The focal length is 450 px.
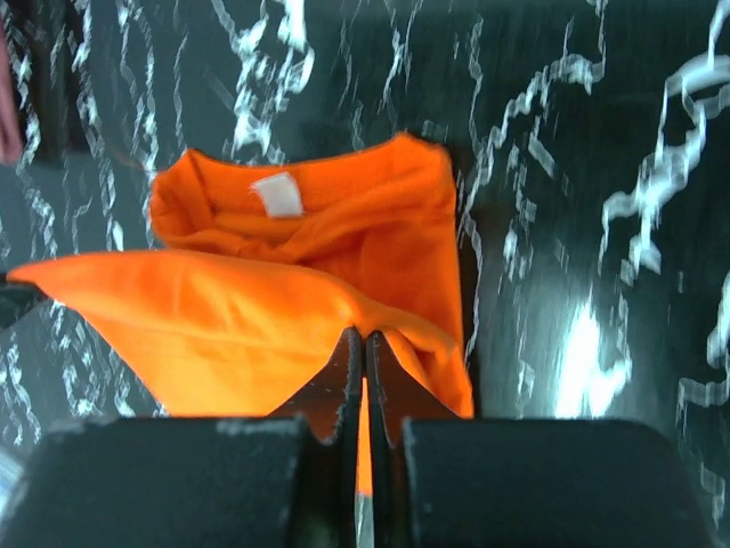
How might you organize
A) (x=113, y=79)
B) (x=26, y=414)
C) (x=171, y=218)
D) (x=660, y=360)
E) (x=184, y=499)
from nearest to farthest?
(x=184, y=499), (x=660, y=360), (x=171, y=218), (x=113, y=79), (x=26, y=414)

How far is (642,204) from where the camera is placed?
0.19 m

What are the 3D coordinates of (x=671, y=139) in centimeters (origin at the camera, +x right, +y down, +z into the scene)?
(12.1, -5.6, 17.7)

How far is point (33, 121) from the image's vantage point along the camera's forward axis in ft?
1.24

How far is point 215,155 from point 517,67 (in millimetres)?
194

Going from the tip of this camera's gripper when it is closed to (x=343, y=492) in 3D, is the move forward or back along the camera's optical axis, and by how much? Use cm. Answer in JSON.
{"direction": "back", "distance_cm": 9.1}

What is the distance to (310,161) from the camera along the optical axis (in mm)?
260

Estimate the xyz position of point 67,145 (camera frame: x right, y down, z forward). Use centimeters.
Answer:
(-24.9, -11.0, 36.5)

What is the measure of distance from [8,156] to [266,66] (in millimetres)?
292

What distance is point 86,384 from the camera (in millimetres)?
471

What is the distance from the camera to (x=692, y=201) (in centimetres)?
18.0

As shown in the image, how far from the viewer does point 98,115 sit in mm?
336

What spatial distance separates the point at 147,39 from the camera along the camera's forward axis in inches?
11.47

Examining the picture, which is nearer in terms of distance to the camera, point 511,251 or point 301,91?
point 511,251

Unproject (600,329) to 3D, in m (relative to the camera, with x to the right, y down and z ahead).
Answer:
(0.110, 0.024, 0.211)

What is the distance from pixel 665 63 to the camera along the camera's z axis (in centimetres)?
17.1

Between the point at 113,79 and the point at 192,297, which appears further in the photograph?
the point at 113,79

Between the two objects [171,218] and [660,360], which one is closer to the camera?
[660,360]

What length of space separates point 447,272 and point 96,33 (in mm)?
300

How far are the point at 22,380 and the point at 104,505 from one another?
672 millimetres

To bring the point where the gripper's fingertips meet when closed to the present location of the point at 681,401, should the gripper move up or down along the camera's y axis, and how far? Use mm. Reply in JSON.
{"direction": "down", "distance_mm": 37}

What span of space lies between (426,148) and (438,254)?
52 mm

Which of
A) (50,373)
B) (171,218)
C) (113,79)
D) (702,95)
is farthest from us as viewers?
(50,373)

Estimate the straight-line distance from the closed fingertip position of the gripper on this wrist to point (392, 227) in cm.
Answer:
9.5

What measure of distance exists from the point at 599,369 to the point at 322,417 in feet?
0.61

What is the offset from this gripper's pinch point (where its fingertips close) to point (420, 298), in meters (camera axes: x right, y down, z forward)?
(0.028, -0.009, 0.081)

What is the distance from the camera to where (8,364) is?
554 mm
